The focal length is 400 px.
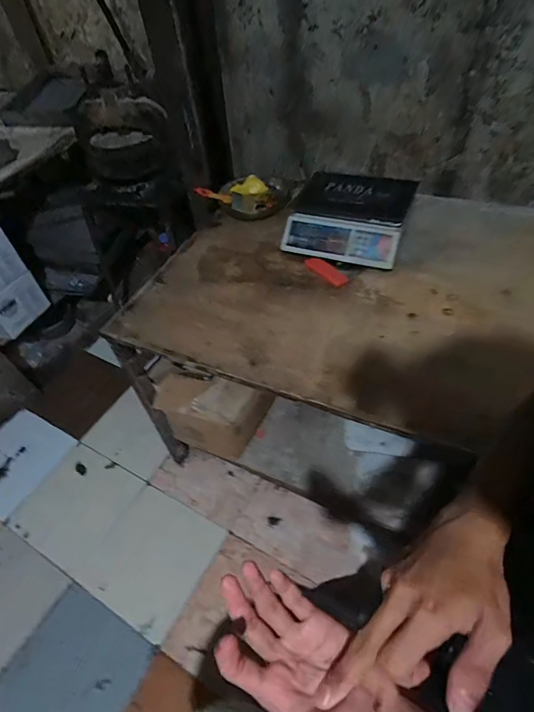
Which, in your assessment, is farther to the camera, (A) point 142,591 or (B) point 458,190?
(B) point 458,190

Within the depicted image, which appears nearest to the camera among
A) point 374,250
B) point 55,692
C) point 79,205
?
point 374,250

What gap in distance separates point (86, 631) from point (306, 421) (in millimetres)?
1001

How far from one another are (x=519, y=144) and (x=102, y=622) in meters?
2.151

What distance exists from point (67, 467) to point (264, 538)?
0.904 meters

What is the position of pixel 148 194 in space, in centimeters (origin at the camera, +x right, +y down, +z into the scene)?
(-51.9, -70.5, 173.7)

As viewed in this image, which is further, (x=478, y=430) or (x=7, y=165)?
(x=7, y=165)

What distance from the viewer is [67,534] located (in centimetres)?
152.3

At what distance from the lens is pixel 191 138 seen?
1.438 metres

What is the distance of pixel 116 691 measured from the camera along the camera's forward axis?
121.5cm

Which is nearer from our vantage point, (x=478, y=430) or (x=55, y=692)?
(x=478, y=430)

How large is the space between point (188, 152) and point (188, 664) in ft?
5.664

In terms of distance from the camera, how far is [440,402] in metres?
0.919

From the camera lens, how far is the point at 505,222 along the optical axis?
3.927 ft

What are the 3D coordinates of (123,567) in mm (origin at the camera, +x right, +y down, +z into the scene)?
(-521, 768, 1449)

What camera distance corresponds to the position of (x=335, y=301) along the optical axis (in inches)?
40.60

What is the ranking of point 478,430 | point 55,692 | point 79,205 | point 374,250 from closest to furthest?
point 478,430 → point 374,250 → point 55,692 → point 79,205

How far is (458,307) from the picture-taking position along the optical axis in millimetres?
969

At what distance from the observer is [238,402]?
4.170 ft

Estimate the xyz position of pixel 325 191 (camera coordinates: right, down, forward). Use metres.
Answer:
(0.171, -0.481, 1.163)

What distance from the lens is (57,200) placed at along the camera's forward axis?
6.294ft

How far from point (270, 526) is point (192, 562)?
311mm

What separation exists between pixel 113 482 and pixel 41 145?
59.43 inches
